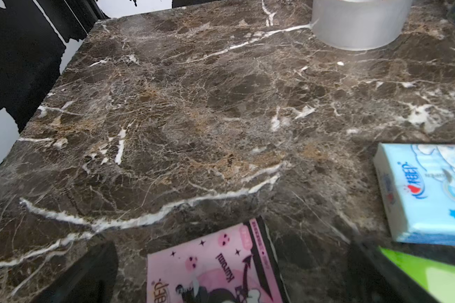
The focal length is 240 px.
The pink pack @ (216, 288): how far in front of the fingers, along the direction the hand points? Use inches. Approximately 0.3 in
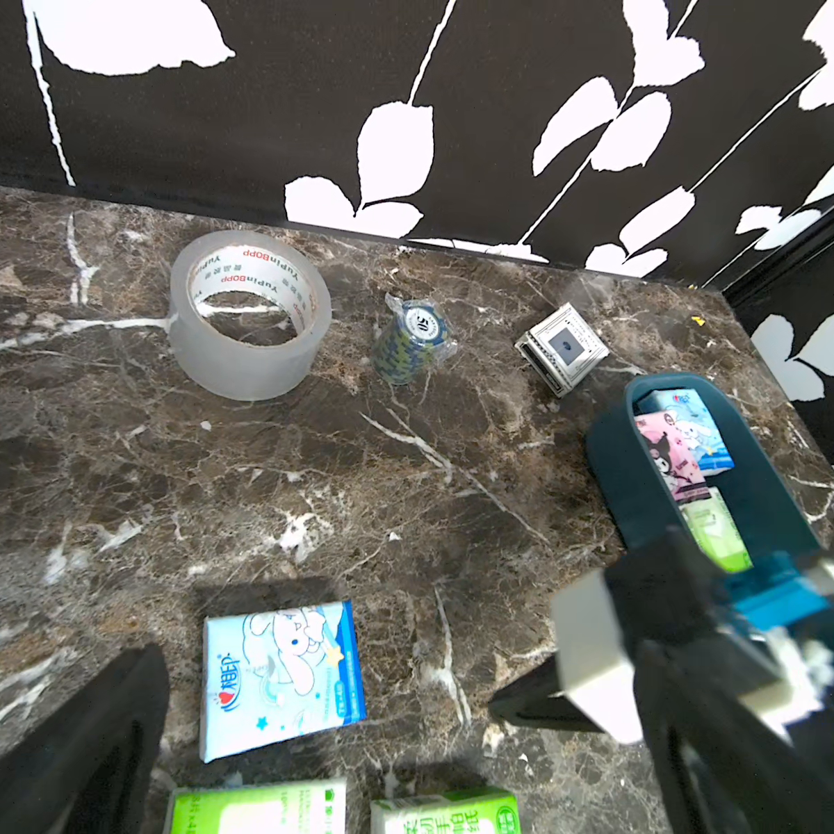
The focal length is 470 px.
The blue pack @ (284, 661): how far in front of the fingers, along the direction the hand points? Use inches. Approximately 3.4 in
